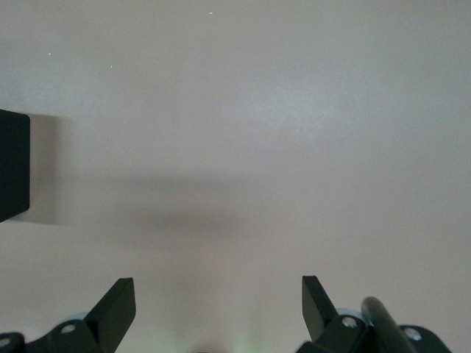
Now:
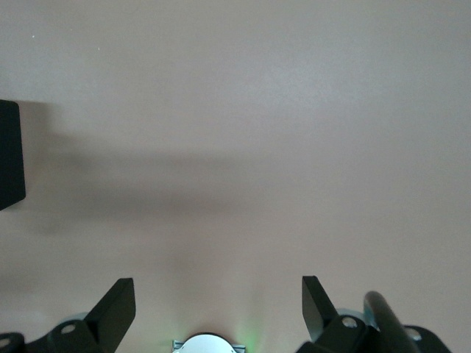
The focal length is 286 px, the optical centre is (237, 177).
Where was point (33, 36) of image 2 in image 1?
[49, 53]
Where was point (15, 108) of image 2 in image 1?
[26, 120]
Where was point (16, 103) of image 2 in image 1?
[27, 116]
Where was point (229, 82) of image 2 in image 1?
[235, 101]
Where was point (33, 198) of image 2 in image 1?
[36, 210]
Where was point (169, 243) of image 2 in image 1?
[171, 258]
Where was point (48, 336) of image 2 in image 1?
on the gripper
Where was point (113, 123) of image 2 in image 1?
[121, 137]
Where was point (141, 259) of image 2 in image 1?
[142, 274]
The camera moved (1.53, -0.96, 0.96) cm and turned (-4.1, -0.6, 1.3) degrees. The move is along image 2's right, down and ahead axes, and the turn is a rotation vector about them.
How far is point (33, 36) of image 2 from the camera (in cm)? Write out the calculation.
Same point in image 1: (49, 53)
Lens distortion: small
Corrected for the turn = (49, 53) rotated by (4.1, 0.6, -1.3) degrees = (44, 33)
Parallax in x = 44 - 33 = 11 px
Pixels from centre = 44 - 237 = -193 px
Depth = (focal length * move right - pixels from centre * move ahead) / parallax = (286 * 1.53 - (-193) * 0.96) / 11 = (437.58 - (-185.28)) / 11 = 622.86 / 11 = 56.6 cm
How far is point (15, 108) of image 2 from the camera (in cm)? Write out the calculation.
Same point in image 1: (26, 120)
Lens distortion: small
Corrected for the turn = (26, 120) rotated by (4.1, 0.6, -1.3) degrees = (26, 104)
Parallax in x = 26 - 15 = 11 px
Pixels from centre = 26 - 237 = -211 px
Depth = (focal length * move right - pixels from centre * move ahead) / parallax = (286 * 1.53 - (-211) * 0.96) / 11 = (437.58 - (-202.56)) / 11 = 640.14 / 11 = 58.2 cm
